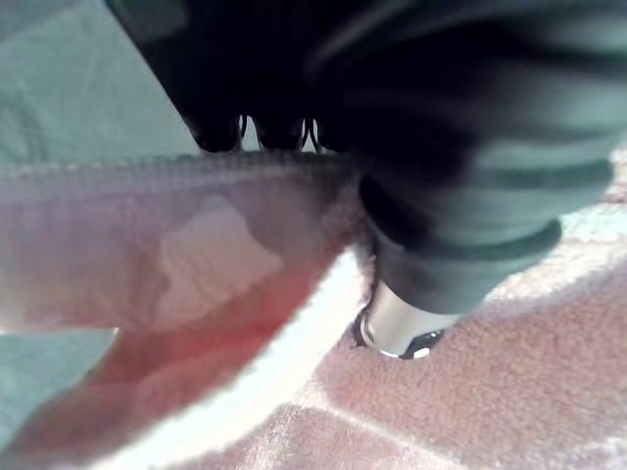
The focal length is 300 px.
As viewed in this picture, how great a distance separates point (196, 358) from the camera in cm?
13.7

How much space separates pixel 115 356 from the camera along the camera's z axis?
139 mm

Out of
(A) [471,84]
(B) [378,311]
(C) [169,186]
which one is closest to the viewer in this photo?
(A) [471,84]

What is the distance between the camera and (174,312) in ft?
0.477

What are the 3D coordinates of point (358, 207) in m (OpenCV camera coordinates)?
(0.013, -0.013, 0.106)

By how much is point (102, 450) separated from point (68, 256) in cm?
9.0

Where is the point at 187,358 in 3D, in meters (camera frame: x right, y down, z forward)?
(-0.062, 0.053, 0.138)

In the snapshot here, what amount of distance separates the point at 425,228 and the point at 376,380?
0.289 feet

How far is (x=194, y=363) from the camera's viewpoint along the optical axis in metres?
0.135

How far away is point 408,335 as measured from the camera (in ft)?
0.327

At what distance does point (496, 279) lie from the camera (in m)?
0.074

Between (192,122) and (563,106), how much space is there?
4.13 inches

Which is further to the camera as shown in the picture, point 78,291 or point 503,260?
point 78,291

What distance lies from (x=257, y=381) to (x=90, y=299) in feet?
0.322

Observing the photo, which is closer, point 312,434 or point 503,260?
point 503,260

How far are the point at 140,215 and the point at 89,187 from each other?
2.7cm

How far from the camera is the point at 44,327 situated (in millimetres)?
146

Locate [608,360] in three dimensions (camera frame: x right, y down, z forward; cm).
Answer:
(10.8, 4.3, 10.9)

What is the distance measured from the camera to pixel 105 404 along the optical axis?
0.130 m

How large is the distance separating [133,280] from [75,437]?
0.067 meters

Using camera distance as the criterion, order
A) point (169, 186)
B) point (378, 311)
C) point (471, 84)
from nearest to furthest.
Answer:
point (471, 84), point (378, 311), point (169, 186)

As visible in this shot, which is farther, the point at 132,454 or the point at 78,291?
the point at 78,291

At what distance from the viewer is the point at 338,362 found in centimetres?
13.0
